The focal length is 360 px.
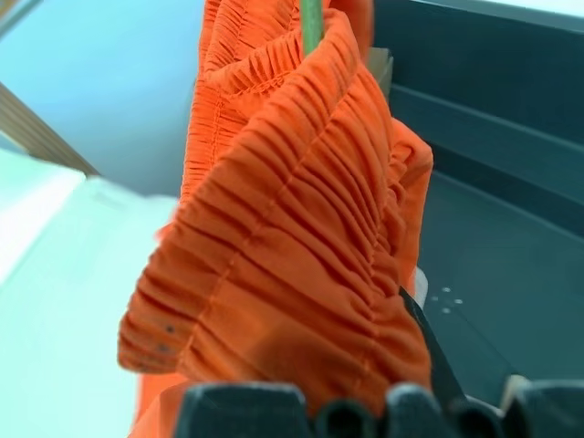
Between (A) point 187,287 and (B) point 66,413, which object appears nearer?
(A) point 187,287

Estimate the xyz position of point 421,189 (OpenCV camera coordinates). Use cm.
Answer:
(4.5, -0.9, 12.0)

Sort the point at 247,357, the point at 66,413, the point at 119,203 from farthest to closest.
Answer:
the point at 119,203 → the point at 66,413 → the point at 247,357

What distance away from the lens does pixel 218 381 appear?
83 mm

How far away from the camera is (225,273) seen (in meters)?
0.088

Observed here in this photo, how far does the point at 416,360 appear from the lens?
8.8 cm

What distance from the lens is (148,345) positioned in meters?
0.085

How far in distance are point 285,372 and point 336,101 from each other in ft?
0.217

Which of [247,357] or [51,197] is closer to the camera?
[247,357]

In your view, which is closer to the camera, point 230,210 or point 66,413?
point 230,210

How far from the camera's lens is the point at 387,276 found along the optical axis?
0.291 ft

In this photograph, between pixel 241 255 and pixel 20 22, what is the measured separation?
0.498 metres

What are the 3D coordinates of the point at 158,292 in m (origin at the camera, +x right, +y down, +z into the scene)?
(-0.030, 0.017, 0.082)

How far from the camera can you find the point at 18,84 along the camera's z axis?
423 millimetres

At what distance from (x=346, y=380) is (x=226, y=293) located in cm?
3.4

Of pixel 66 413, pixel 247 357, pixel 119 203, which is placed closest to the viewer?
pixel 247 357

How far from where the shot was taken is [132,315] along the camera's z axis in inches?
3.33

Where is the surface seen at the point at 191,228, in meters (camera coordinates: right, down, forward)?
(-0.022, 0.003, 0.084)

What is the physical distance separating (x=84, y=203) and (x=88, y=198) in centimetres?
1.0

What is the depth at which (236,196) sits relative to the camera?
87 mm

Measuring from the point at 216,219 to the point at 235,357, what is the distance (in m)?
0.032

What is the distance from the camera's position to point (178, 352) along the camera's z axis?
3.36 inches
